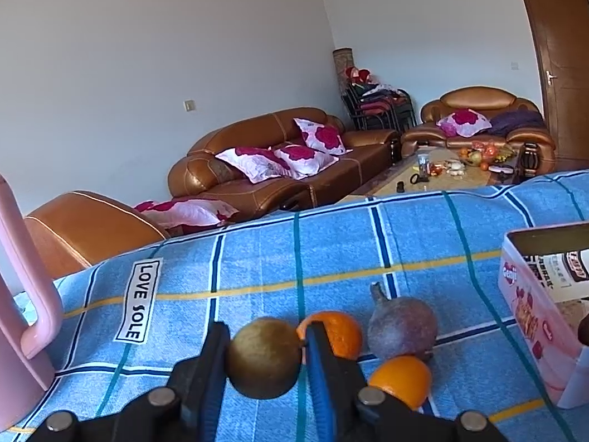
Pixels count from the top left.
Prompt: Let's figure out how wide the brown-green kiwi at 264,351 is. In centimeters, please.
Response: 2.3

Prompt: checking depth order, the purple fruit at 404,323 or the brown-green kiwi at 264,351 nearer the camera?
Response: brown-green kiwi

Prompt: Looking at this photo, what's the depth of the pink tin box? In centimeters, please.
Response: 22.7

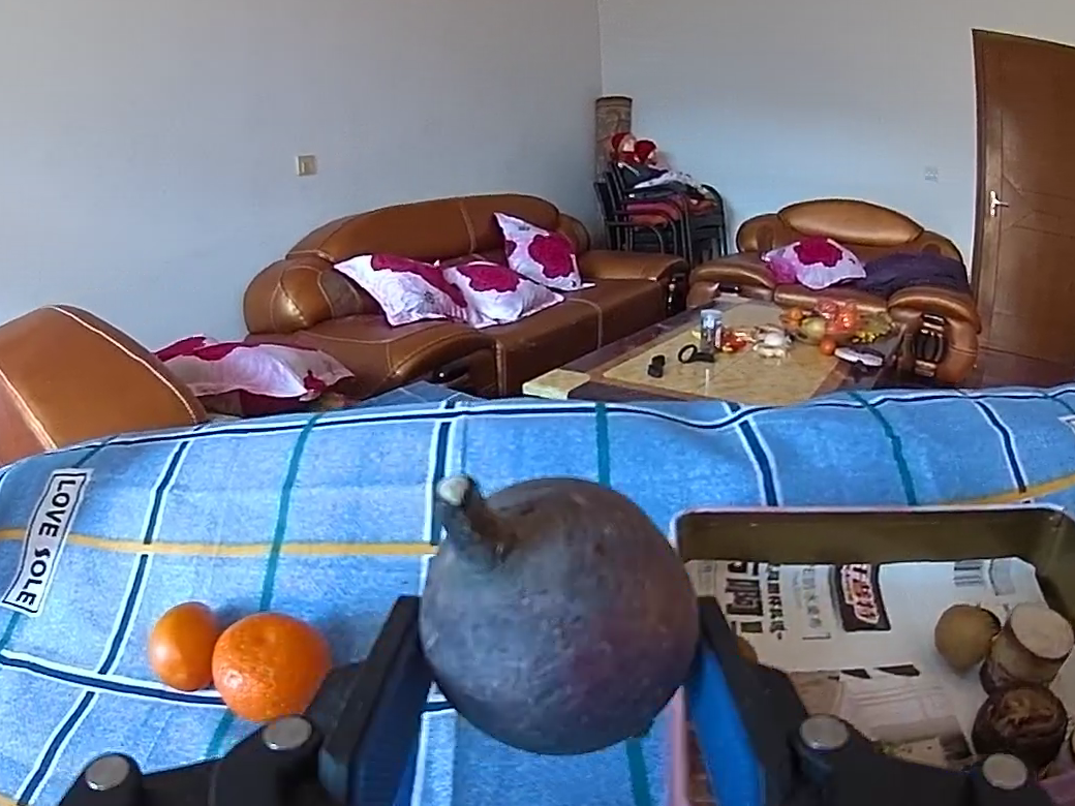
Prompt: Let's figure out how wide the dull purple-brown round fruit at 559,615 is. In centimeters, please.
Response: 4.4

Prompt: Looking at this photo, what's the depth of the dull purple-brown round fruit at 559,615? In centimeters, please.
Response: 8.8

